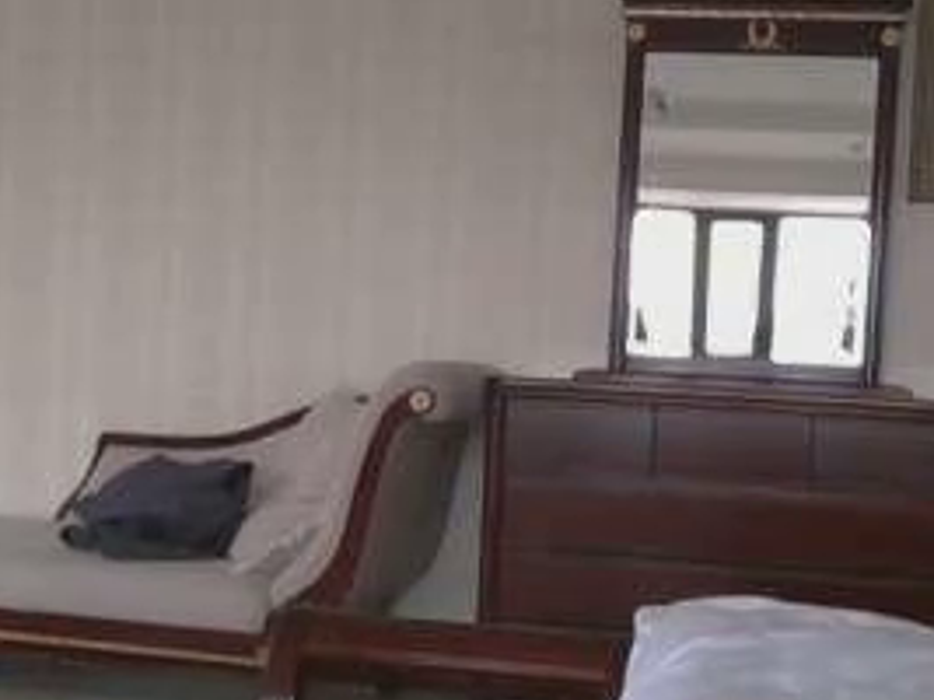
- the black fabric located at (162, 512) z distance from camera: 3.30 m
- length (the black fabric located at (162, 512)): 0.45 m
